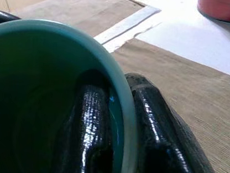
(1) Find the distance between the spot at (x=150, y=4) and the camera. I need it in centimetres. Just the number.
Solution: 35.6
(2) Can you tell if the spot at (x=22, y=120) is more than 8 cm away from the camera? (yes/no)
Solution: Yes
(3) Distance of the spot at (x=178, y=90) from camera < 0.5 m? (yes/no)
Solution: Yes
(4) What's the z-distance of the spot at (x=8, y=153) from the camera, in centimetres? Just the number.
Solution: 10.3
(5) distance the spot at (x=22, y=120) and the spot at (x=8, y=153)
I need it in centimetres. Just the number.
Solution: 1.7
